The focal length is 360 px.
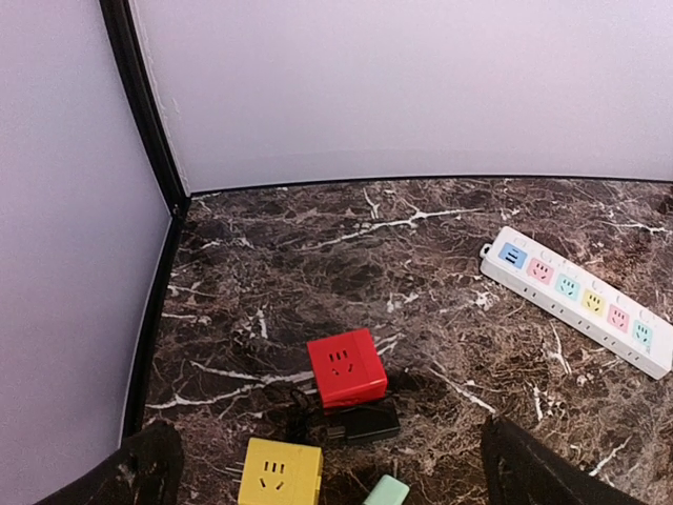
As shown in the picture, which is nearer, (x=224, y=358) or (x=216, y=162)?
(x=224, y=358)

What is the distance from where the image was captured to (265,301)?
1.391 feet

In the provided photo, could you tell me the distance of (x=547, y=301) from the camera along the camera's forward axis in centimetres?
38.3

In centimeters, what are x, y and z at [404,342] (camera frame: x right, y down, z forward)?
(8.4, 9.7, 38.1)

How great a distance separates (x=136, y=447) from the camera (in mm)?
74

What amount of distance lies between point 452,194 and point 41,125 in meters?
0.555

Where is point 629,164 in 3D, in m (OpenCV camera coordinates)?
(0.666, -0.197, 0.586)

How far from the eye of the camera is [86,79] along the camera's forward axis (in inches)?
12.65

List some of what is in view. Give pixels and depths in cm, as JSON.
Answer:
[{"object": "black plug", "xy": [362, 422], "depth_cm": 30.5}, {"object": "red cube socket", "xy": [345, 366], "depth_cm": 30.4}]

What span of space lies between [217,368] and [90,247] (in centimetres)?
19.5

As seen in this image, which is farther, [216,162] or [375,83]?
[216,162]

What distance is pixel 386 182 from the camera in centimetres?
57.0

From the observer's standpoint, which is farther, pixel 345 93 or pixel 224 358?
pixel 345 93

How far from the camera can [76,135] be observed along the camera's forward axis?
312 mm

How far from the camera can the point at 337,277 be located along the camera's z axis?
0.445 m

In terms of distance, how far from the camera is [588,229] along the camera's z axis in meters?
0.487

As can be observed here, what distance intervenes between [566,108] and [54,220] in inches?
29.47

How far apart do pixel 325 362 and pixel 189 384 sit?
16.0 centimetres
